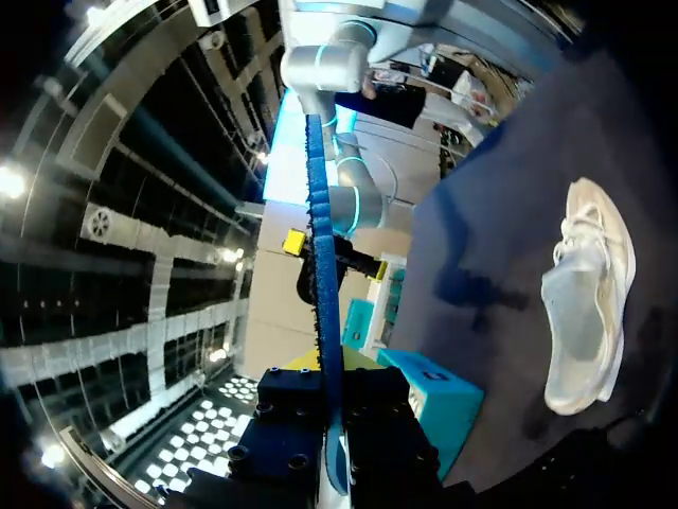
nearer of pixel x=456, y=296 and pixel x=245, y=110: Pixel x=456, y=296
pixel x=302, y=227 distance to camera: 2.2 m
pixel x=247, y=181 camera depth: 6.1 m
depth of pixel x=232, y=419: 4.8 m
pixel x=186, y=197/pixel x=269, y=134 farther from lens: Pixel x=269, y=134
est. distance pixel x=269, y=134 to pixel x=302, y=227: 5.2 m
